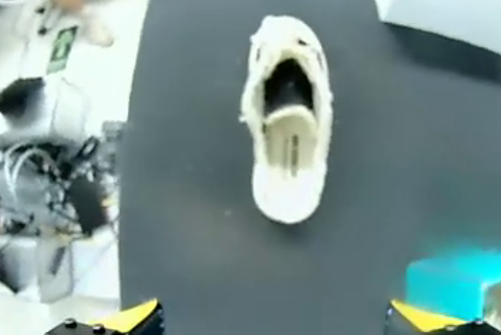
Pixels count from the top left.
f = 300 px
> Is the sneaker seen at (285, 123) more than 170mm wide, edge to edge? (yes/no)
No
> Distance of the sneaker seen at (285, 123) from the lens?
316mm
